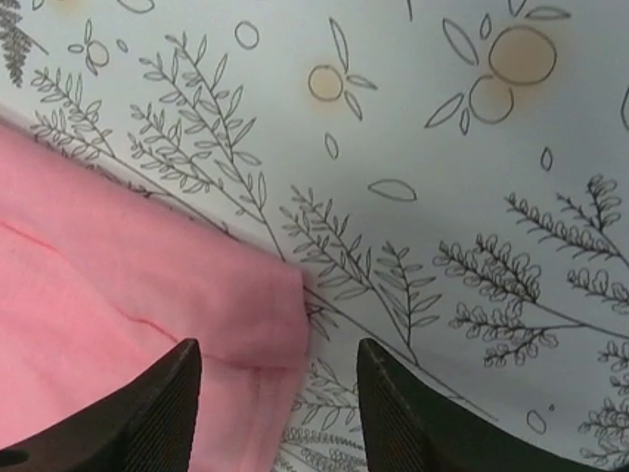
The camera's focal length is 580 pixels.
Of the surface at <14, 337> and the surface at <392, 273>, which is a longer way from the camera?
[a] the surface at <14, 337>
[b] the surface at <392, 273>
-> [a]
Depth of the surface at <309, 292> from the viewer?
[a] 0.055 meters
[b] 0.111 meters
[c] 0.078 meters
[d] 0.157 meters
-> [d]
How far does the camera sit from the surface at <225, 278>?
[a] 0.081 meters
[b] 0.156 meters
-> [b]
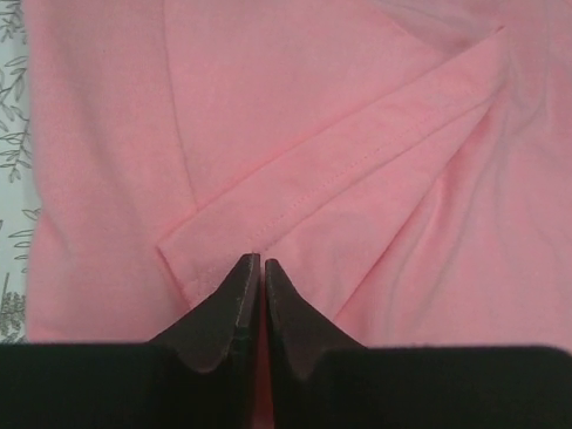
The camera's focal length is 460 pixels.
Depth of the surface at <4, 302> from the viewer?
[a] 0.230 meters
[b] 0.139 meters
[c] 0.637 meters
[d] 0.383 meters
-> [b]
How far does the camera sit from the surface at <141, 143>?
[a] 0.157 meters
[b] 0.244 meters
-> [a]
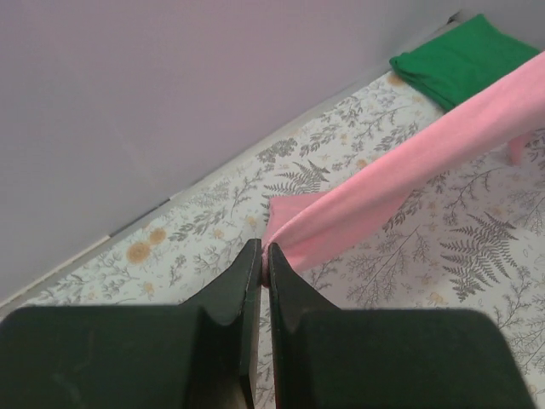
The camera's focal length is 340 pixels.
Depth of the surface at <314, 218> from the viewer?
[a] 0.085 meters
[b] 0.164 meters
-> [b]
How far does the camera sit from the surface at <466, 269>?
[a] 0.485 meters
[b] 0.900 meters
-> [a]
